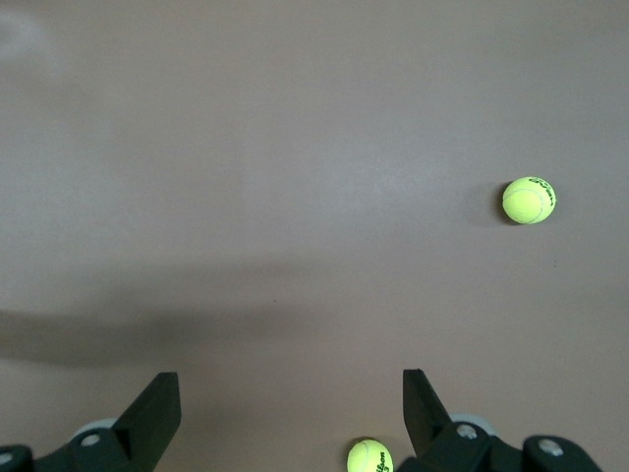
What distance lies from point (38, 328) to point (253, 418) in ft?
1.199

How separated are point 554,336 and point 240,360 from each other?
0.489 metres

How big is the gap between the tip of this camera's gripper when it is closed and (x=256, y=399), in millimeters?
483

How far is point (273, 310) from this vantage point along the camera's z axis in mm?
587

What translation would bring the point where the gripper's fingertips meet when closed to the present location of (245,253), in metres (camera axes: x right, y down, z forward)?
(-0.098, -0.036, 0.417)

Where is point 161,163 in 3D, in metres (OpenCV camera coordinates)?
(-0.234, -0.112, 0.573)

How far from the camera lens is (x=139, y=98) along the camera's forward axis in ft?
1.858

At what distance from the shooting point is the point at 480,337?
23.05 inches

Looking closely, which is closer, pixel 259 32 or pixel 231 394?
pixel 259 32

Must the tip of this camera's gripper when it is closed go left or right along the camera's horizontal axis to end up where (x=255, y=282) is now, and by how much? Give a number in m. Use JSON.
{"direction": "left", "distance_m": 0.084}

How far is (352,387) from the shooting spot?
0.594 metres

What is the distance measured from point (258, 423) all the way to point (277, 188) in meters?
0.371

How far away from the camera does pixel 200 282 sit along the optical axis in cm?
58.5

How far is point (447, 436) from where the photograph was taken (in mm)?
104

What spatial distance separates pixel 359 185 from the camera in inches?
22.51

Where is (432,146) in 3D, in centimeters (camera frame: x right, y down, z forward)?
(17.3, -13.7, 56.6)

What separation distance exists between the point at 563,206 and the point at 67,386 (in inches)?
32.32

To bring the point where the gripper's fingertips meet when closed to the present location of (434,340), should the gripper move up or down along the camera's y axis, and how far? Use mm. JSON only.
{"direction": "down", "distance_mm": 100}

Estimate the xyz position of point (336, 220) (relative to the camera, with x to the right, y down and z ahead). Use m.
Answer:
(0.030, -0.025, 0.576)

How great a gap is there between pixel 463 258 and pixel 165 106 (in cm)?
50.4

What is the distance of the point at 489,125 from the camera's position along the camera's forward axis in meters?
0.563

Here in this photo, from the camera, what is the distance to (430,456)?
94 mm

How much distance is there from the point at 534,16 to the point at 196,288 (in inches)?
25.43
